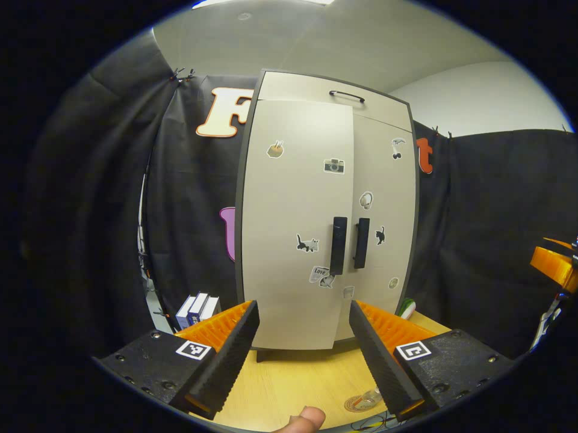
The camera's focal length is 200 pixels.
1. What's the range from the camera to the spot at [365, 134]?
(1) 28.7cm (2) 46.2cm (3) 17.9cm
2
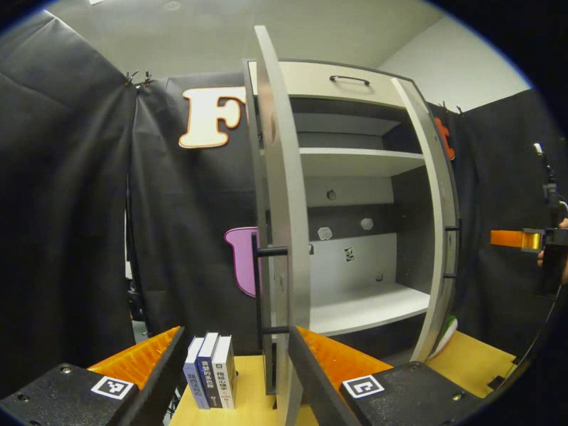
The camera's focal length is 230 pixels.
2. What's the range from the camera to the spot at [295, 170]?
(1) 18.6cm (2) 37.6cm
1
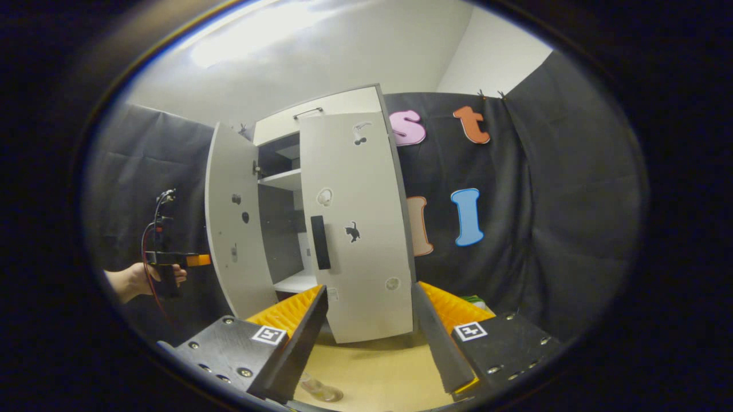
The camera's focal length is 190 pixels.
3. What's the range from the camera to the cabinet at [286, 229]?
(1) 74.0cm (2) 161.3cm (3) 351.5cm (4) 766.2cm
1
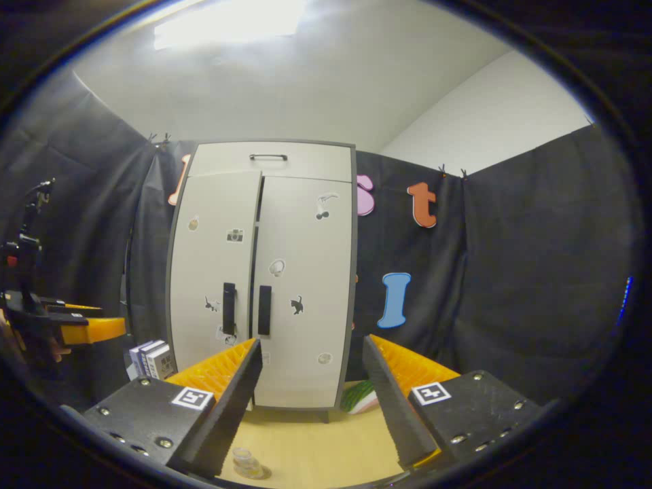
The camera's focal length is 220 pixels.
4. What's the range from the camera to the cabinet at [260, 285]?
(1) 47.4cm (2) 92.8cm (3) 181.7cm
1
